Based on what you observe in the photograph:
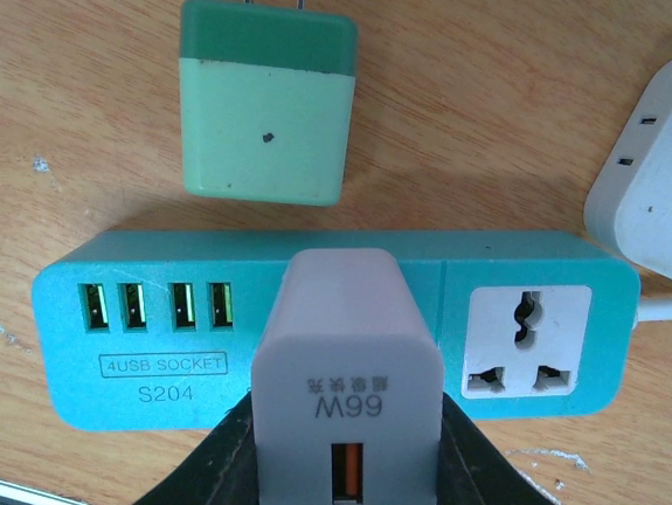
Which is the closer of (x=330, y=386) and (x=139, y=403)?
(x=330, y=386)

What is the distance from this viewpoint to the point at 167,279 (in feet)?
0.373

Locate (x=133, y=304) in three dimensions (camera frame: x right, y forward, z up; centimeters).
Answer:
(-5.2, 11.7, -1.3)

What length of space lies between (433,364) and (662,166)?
10.5 cm

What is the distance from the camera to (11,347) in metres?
0.148

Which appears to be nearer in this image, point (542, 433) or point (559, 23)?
point (559, 23)

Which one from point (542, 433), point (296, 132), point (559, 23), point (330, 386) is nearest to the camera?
point (330, 386)

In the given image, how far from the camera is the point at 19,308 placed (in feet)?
0.473

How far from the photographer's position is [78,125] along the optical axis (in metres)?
0.131

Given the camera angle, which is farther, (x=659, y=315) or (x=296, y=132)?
(x=659, y=315)

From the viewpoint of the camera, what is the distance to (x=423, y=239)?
134mm

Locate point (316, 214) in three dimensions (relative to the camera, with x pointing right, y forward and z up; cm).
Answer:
(-0.6, 14.1, 1.2)

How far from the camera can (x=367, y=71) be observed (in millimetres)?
131

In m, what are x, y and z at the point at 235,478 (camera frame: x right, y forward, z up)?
(-0.013, 0.060, -0.030)

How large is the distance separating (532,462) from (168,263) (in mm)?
152

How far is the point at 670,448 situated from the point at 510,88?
154 millimetres

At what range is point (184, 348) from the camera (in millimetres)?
119

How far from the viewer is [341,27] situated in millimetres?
104

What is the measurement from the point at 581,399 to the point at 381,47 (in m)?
0.116

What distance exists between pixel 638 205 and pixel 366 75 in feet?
0.284

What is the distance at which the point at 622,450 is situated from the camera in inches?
6.82

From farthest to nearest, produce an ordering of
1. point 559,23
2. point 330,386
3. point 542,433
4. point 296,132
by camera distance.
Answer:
point 542,433
point 559,23
point 296,132
point 330,386

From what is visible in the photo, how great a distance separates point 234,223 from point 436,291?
64mm
